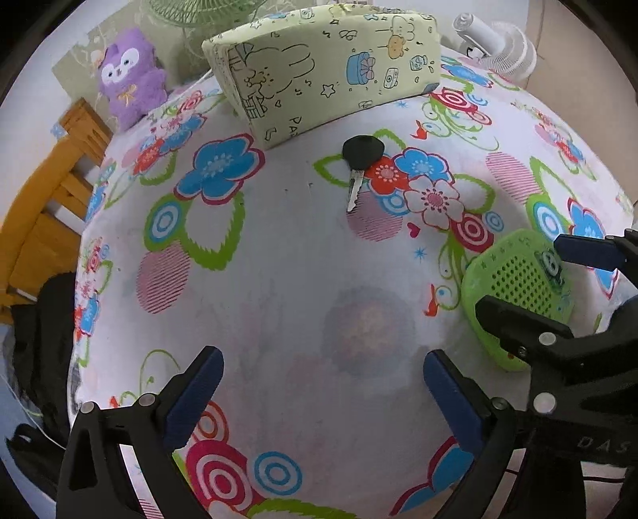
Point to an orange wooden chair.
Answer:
(54,195)

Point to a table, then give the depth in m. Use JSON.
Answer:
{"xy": [278, 248], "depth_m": 0.145}

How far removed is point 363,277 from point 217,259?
9.2 centimetres

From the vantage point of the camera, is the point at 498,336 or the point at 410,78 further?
the point at 410,78

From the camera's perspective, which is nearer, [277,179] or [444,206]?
[444,206]

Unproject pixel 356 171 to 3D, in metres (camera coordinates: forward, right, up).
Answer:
(0.157, 0.024, 0.074)

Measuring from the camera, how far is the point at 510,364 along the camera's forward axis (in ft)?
0.308

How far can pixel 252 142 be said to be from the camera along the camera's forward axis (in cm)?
18.9

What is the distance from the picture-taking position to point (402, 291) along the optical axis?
0.125 metres

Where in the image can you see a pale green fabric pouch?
(323, 64)

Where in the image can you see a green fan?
(187, 12)

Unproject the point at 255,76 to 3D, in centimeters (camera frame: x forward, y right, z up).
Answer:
(11.7, -4.4, 13.4)

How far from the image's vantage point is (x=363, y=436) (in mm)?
101

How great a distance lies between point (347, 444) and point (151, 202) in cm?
25.0

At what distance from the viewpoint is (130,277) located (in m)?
0.157

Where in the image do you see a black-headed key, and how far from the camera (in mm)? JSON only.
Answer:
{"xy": [356, 168], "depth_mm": 156}

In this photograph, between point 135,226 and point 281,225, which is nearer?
point 281,225

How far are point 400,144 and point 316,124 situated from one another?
7.1 cm

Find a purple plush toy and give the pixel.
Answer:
(130, 80)

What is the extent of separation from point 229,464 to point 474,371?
0.143 meters

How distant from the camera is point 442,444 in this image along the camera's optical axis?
9.3 cm

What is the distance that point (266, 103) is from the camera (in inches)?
5.51

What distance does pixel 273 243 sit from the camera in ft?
0.481
